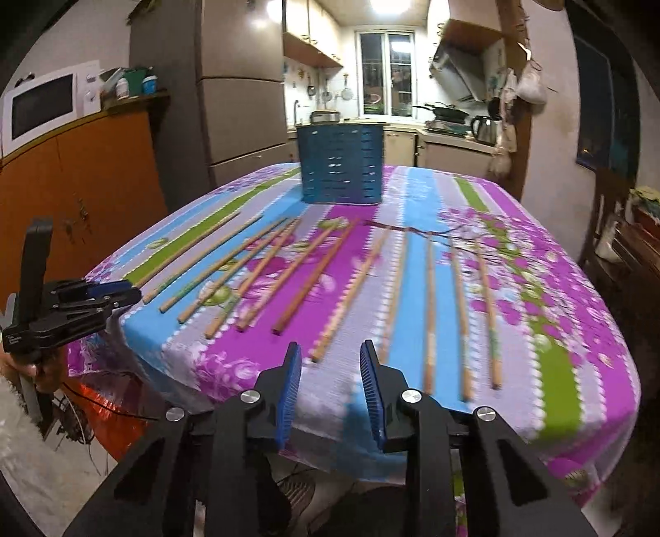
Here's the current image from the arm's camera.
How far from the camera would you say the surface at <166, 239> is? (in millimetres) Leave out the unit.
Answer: 367
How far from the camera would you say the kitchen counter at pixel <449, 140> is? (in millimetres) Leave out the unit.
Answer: 1268
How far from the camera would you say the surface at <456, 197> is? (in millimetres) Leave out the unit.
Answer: 460
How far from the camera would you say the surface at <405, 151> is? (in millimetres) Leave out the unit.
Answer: 2581
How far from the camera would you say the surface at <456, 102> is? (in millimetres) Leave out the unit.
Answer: 1924
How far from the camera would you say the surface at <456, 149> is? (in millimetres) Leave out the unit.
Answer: 1278
